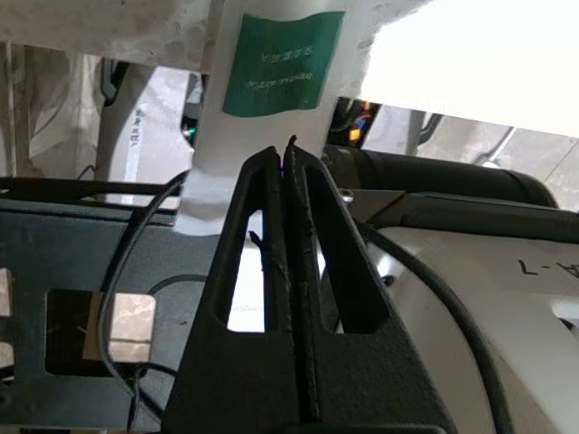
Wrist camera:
Say the depth of the long thin sleeve located at [278, 54]. (Unit: inches)
Roughly 5.2 inches.
At what distance from the camera does point [51, 285] appear? (Unit: inches)
It's 9.9 inches away.
Guess how far point [125, 258] is from the lens. (Unit: inches)
9.7 inches, roughly.
